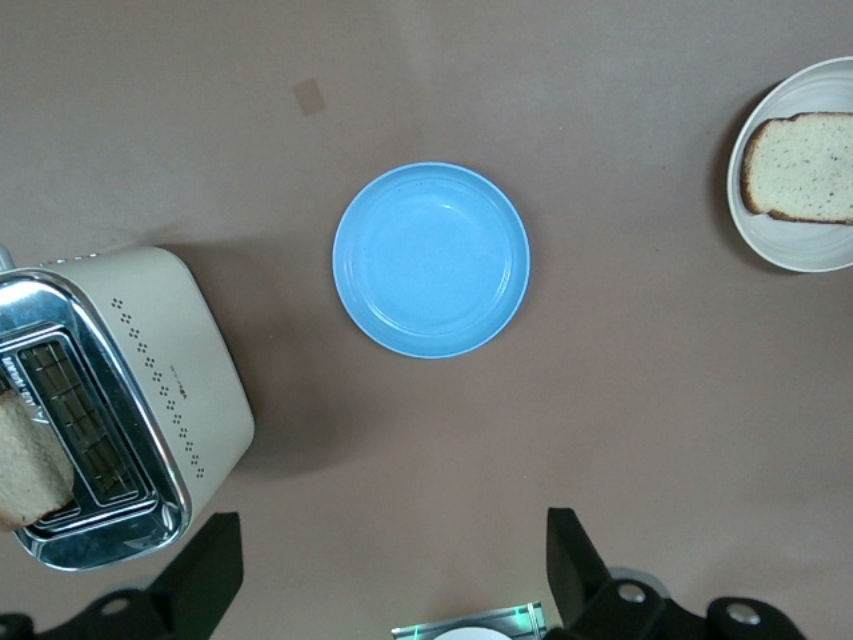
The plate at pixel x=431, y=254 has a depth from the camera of 53 centimetres.
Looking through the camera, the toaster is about 39 centimetres away.
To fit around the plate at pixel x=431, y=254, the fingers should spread 20 centimetres.
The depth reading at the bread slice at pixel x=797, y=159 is 50 centimetres.
